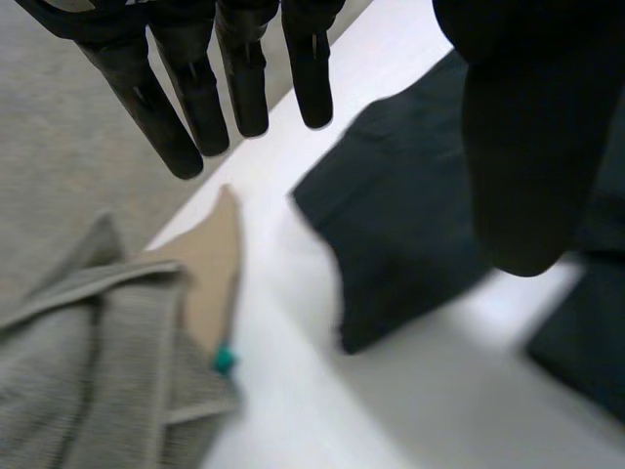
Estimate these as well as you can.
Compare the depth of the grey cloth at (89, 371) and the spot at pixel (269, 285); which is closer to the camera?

The grey cloth at (89, 371).

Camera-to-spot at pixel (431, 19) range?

52.0 cm.

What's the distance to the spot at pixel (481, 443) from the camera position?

21.4 cm.

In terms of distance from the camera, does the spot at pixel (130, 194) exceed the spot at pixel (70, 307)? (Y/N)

Y.

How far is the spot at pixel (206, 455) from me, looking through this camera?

31.3 cm.

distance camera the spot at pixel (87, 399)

27.6 cm.

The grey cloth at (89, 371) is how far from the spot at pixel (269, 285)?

16.4 cm.

